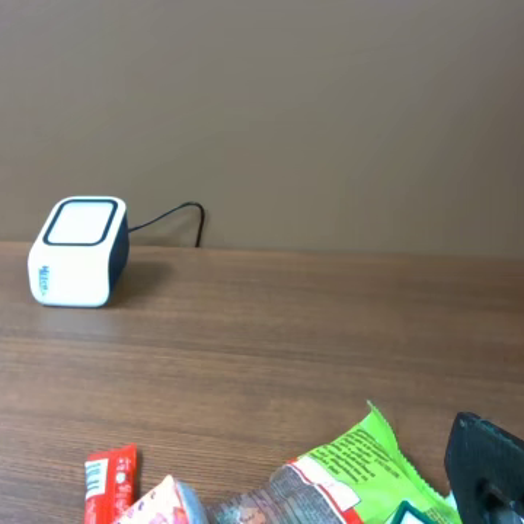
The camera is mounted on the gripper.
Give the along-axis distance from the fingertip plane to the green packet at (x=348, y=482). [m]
around 0.119 m
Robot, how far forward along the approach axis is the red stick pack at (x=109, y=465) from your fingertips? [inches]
around 6.0 in
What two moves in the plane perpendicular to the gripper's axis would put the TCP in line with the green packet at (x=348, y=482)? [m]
right by 0.072 m, down by 0.154 m
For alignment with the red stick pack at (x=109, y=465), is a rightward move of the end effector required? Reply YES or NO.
NO
